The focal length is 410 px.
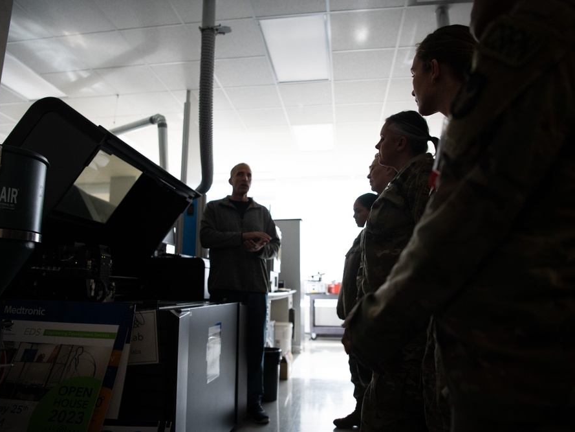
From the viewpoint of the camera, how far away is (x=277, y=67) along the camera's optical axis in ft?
12.4

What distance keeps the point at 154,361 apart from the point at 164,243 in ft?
3.06

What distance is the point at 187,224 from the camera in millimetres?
3291

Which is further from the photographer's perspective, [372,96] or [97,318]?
[372,96]

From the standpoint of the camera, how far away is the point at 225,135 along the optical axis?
548 centimetres

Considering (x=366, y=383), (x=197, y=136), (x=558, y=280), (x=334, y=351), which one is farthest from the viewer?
(x=334, y=351)

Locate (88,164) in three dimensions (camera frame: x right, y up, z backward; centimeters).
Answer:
(-67, 17, -135)

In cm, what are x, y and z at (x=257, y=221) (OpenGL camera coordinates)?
(-19, -3, -258)

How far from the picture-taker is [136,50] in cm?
351

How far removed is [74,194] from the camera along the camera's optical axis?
5.45 feet

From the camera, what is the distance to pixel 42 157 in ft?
3.64

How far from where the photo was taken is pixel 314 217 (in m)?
7.79

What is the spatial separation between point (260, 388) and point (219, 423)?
59 cm

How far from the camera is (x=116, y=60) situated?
368 cm

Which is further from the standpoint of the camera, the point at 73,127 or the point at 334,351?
the point at 334,351

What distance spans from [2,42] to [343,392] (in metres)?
2.96

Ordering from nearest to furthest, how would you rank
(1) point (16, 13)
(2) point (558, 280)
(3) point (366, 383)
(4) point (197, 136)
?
(2) point (558, 280) → (3) point (366, 383) → (1) point (16, 13) → (4) point (197, 136)

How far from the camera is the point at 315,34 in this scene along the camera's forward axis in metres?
3.29

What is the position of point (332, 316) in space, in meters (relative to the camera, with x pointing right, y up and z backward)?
(0.77, -1.70, -6.89)

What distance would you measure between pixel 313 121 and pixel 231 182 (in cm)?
264

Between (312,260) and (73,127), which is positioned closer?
(73,127)

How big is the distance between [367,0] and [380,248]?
2466 mm

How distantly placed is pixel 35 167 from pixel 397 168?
1.08m
